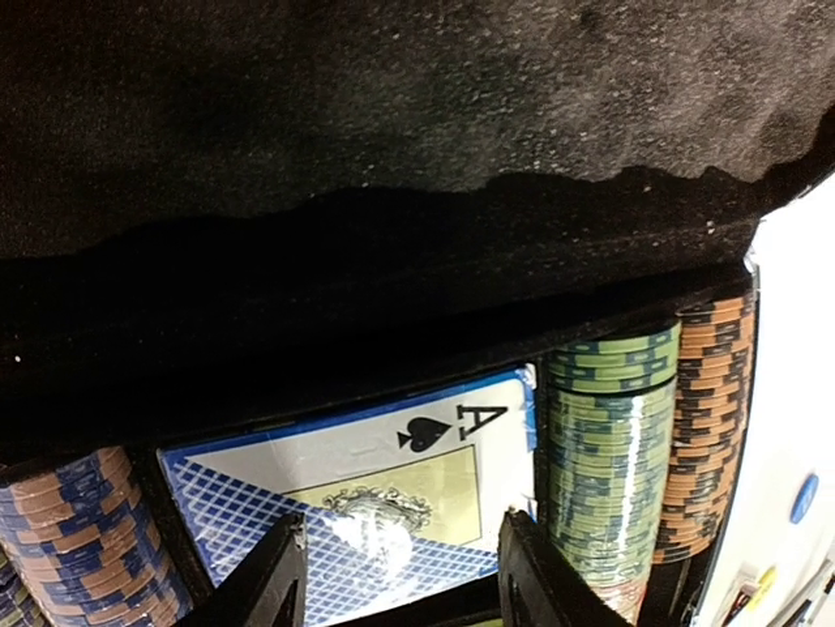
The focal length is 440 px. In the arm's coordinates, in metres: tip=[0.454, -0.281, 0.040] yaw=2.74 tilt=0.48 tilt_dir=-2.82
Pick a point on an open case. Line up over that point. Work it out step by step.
Open case: at (392, 105)
Spot straight below the gripper: (393, 519)
Offset right in the picture ≈ -0.009 m
Offset up in the picture ≈ 0.085 m
Picture right, in the arm's axes = (cos(yaw), sin(yaw)) = (cos(2.74), sin(2.74)) = (-0.920, 0.391)
Picture up, in the arm's axes = (-sin(yaw), cos(yaw)) = (-0.391, -0.920)
Move = offset right * picture right + offset up * picture up = -0.009 * (-0.920, 0.391) + 0.085 * (-0.391, -0.920) = (-0.025, -0.082) m
New position = tip + move = (0.454, -0.281) + (-0.025, -0.082) = (0.429, -0.363) m
Length of the move = sqrt((-0.025)^2 + (-0.082)^2) = 0.086 m
Lined up already (within 0.02 m)? 0.086 >= 0.02, so no
